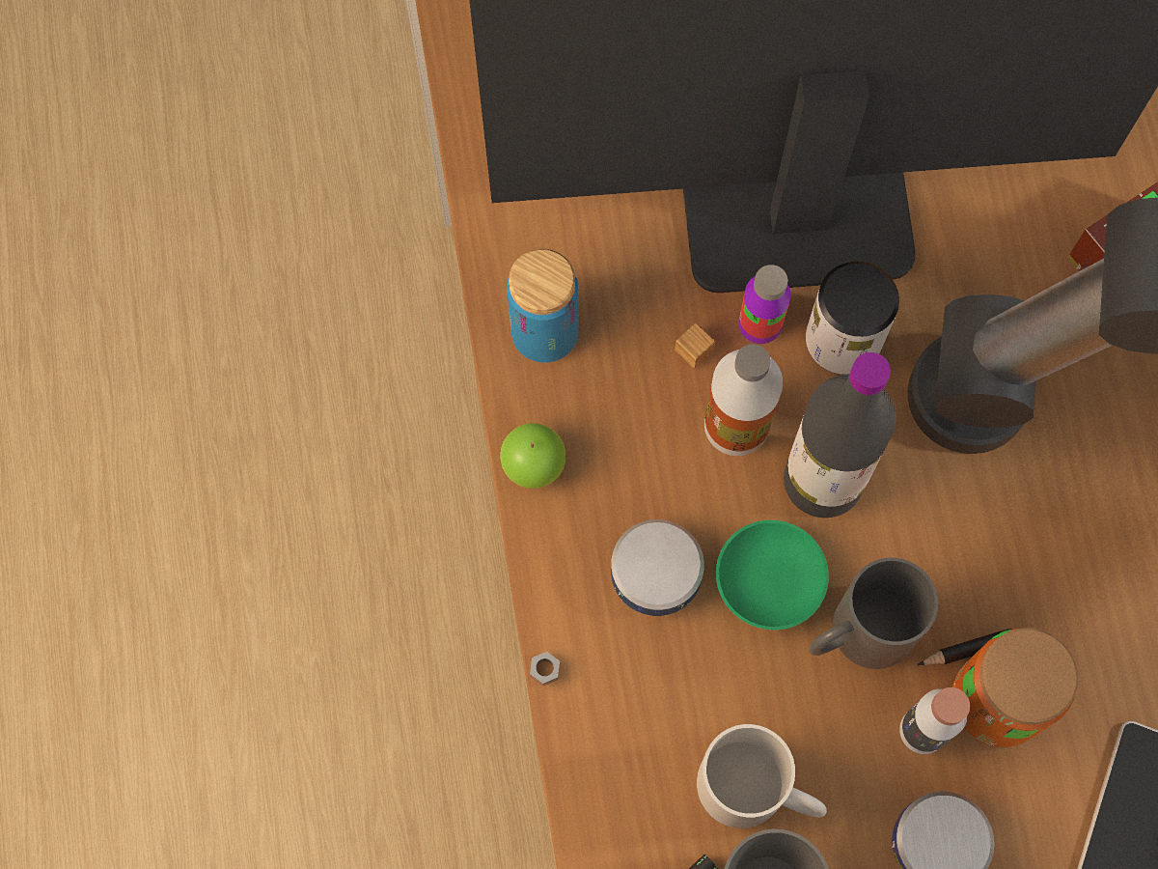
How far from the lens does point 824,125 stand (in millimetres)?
1584

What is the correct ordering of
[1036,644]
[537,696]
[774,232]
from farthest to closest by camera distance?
[774,232]
[537,696]
[1036,644]

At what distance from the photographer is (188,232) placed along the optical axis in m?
2.56

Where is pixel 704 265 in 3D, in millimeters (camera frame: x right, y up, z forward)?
(123, 165, 1787)

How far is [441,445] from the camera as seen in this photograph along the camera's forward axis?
2457mm

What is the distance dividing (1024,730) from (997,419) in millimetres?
286

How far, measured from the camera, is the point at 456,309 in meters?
2.52

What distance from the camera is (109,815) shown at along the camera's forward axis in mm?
2307

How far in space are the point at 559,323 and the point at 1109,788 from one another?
0.65m

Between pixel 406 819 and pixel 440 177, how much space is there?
2.726ft

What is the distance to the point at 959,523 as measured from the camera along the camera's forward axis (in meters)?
1.72

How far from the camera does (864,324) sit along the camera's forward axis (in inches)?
65.36

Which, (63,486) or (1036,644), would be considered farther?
(63,486)

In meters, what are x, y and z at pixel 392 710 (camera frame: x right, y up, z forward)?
(-0.240, -0.354, 2.347)

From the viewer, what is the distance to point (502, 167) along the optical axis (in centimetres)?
167.0

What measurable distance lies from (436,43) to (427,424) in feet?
2.33
